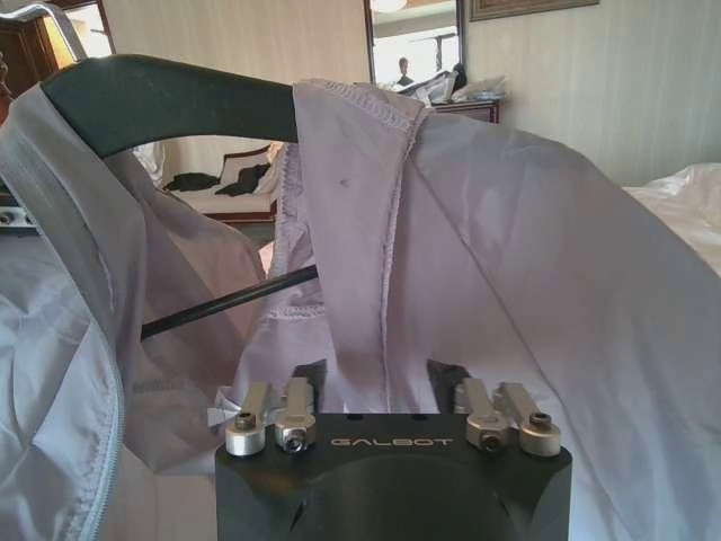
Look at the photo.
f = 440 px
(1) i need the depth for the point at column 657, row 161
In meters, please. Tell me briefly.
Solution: 3.09 m.
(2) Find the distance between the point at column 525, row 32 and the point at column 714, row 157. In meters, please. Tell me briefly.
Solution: Close to 1.54 m.
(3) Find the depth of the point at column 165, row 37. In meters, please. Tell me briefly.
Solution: 3.82 m.
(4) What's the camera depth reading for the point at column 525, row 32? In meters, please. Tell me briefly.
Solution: I'd estimate 3.03 m.
